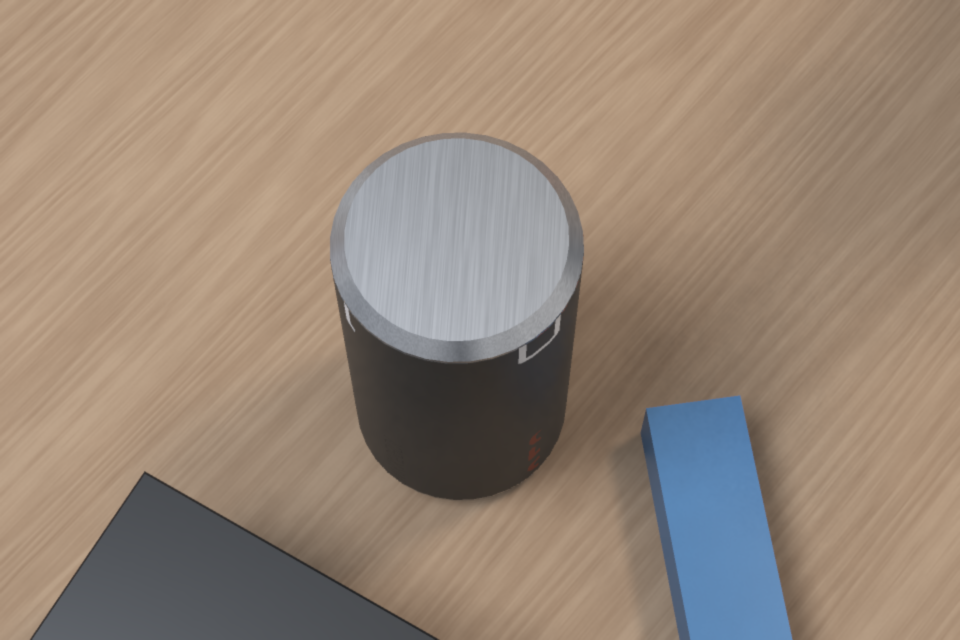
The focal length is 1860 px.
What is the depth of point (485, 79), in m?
0.639
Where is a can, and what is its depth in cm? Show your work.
Location: (458, 310)
Opposite edges: (340, 317), (576, 317)
Span in the image = 576 - 340 = 236 px
Actual span: about 6.2 cm
Distance from the camera = focal length * actual span / span in the image = 1860 * 6.2 / 236 = 48.9 cm
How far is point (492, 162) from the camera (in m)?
0.488
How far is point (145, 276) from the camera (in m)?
0.610
